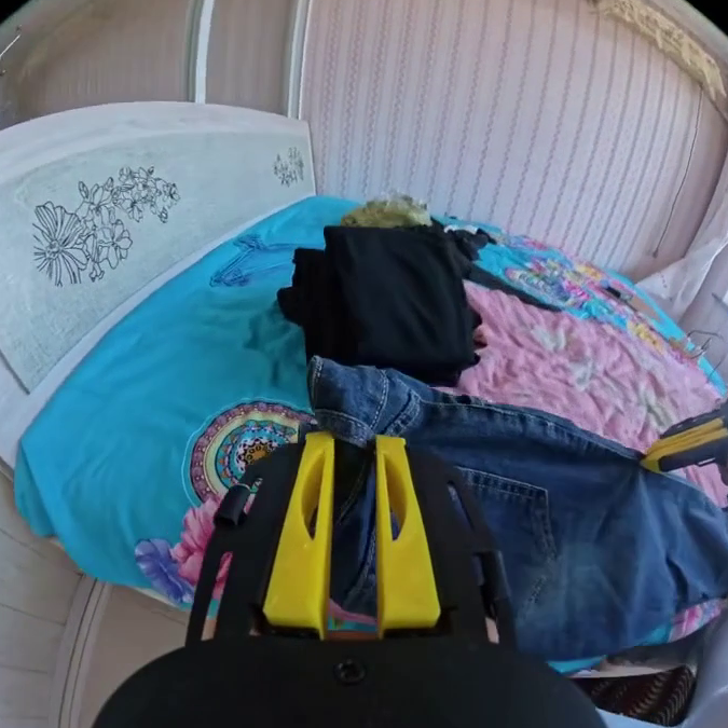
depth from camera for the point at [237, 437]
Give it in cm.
48.2

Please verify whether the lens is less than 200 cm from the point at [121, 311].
yes

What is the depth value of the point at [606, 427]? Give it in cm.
59.5

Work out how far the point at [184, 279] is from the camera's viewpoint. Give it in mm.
899

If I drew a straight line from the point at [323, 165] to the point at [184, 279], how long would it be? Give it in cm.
184.1

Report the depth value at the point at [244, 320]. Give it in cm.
75.0

